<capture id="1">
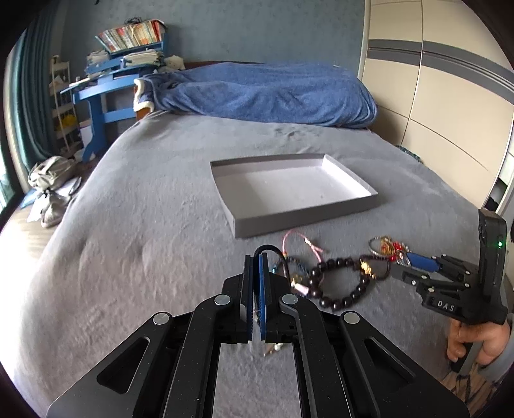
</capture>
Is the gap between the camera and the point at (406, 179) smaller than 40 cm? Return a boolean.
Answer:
False
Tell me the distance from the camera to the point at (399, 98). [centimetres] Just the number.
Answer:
116
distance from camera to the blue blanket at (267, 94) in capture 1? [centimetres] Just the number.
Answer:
91
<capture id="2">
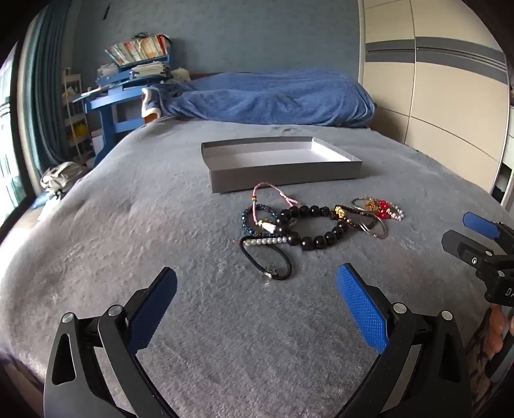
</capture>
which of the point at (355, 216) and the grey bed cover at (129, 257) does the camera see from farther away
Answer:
point at (355, 216)
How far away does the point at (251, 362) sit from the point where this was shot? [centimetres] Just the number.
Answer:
10
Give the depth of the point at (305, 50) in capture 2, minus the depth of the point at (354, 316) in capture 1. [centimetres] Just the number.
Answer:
134
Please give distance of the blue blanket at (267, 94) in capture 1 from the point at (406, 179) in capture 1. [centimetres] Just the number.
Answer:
78
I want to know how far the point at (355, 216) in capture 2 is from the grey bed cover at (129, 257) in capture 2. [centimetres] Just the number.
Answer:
28
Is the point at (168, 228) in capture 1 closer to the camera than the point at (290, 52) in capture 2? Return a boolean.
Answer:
True
